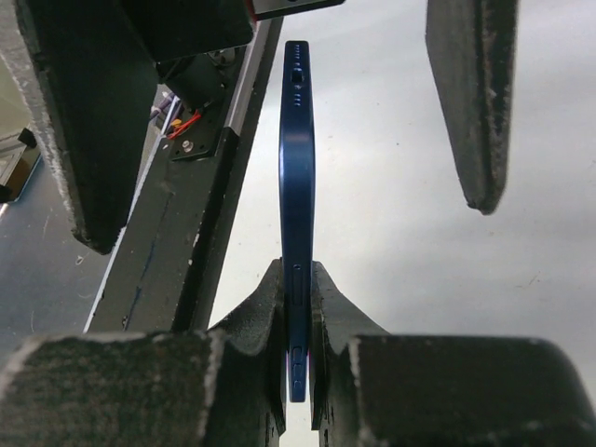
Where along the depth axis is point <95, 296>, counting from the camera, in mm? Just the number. 414
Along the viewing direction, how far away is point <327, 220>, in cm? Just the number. 32.1
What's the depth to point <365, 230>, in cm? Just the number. 29.9
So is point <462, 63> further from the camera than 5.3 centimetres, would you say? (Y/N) Y
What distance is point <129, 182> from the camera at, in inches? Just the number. 4.3
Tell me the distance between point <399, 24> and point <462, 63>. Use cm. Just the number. 37.7
